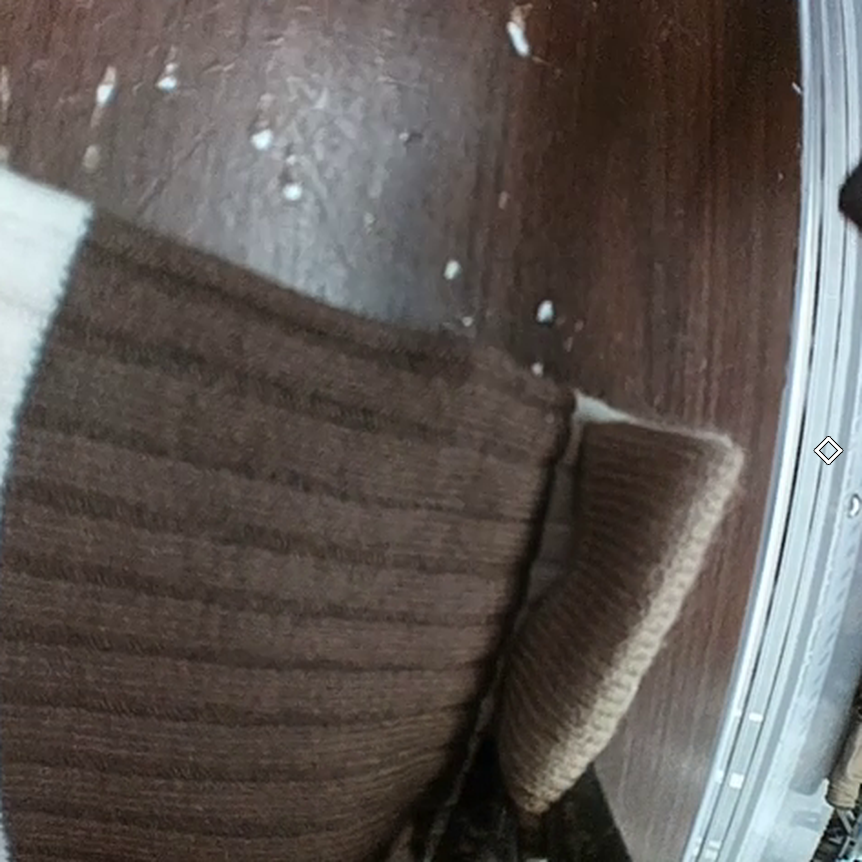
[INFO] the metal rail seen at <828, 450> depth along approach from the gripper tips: 12.0 centimetres.
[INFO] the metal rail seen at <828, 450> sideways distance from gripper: 10.5 centimetres right.
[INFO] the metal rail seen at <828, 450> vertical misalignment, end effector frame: 0.4 centimetres up.
